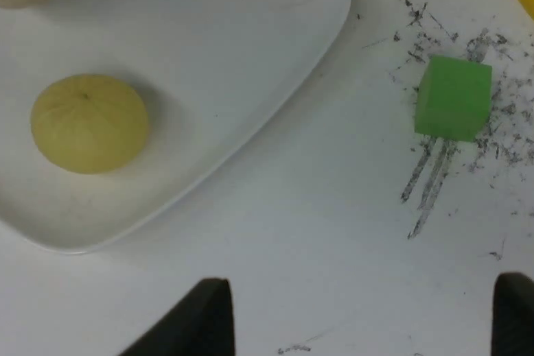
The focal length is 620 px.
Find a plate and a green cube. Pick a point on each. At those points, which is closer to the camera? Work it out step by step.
Plate: at (196, 12), depth ≈ 38.3 cm
Green cube: at (452, 110), depth ≈ 34.2 cm
Depths: 34.2 < 38.3
Closer: green cube
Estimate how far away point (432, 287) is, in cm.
33.6
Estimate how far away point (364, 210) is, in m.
0.349
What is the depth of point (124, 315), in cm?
31.5
